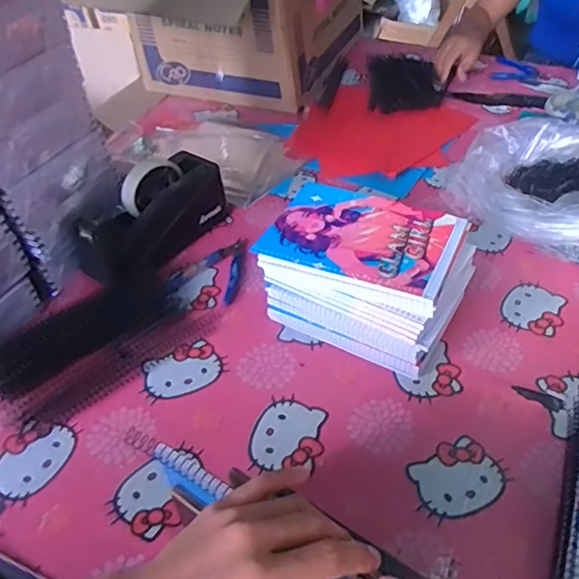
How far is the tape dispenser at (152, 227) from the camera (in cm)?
74.6
